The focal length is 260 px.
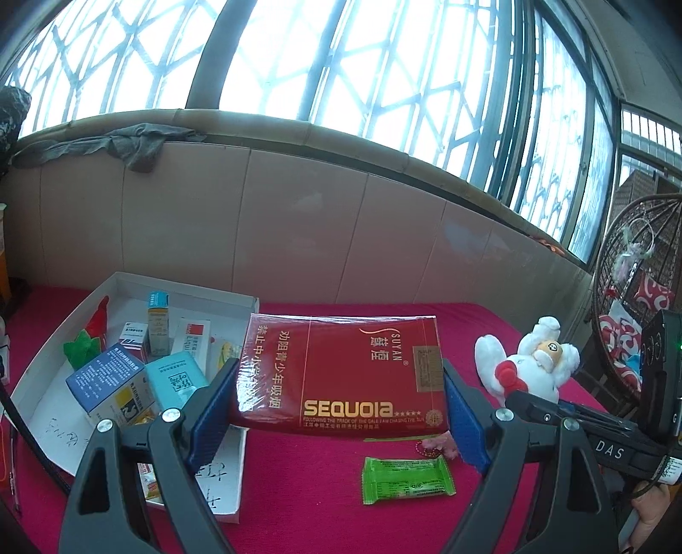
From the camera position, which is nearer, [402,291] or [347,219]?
[347,219]

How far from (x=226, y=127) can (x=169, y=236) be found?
0.19m

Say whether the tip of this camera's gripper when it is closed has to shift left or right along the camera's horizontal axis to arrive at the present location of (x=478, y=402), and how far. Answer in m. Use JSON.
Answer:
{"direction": "right", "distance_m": 0.050}

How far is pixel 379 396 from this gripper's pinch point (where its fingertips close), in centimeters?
4.4

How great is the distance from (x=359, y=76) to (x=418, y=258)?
504 mm

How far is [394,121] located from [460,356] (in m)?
0.61

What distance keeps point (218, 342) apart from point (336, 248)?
25.5 centimetres

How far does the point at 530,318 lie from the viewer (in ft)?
3.22

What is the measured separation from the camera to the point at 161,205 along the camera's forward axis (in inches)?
12.31

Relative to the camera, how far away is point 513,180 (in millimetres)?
672

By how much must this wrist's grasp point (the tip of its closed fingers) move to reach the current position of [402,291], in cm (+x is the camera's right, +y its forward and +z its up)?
(14.1, 43.4, 2.8)

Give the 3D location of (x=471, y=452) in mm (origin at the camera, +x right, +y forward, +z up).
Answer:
(43, 65, -53)

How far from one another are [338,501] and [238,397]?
0.18 meters

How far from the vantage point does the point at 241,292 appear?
42.8 cm

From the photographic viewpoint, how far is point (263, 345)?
0.341 ft

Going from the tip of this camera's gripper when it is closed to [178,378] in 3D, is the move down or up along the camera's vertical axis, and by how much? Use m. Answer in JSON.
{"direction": "down", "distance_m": 0.042}

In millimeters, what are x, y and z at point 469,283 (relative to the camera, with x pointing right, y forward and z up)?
(358, 651, 15)

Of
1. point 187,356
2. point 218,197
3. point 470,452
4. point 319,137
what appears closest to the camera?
point 470,452

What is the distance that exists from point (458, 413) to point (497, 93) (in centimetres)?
106.6

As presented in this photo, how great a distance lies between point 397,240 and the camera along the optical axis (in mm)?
500

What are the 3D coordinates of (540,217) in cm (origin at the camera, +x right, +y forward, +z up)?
(107.4, 105.0, 37.4)

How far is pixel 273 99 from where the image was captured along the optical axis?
470 mm

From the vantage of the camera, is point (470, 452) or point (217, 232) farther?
point (217, 232)

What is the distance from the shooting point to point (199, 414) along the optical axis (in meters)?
0.07

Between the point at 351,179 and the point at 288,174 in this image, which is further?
the point at 351,179

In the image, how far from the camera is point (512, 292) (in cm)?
78.8

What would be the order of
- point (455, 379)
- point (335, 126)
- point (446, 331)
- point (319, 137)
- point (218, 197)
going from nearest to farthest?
point (455, 379)
point (218, 197)
point (319, 137)
point (446, 331)
point (335, 126)
